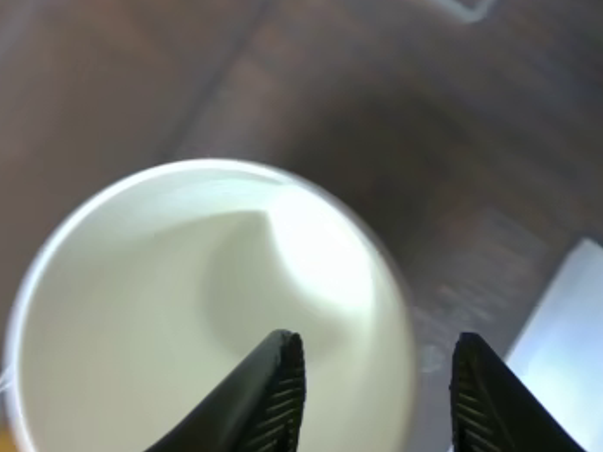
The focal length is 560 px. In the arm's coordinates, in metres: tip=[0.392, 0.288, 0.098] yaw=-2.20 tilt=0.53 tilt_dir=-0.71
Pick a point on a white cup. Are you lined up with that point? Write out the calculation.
White cup: pixel (212, 253)
Going straight down, the gripper lands at: (357, 307)
Offset right in the picture: about -0.046 m
Offset up in the picture: about 0.017 m
Picture right, in the arm's axes = (cos(yaw), sin(yaw)) = (cos(-2.20), sin(-2.20)) = (-0.589, -0.808)
Picture up, in the arm's axes = (-sin(yaw), cos(yaw)) = (0.808, -0.589)
Move = offset right * picture right + offset up * picture up = -0.046 * (-0.589, -0.808) + 0.017 * (0.808, -0.589) = (0.041, 0.027) m
Goal = tip + move = (0.392, 0.288) + (0.041, 0.027) = (0.433, 0.315) m
Distance to move = sqrt(0.041^2 + 0.027^2) = 0.049 m
Lined up (within 0.02 m)? 0.049 >= 0.02, so no
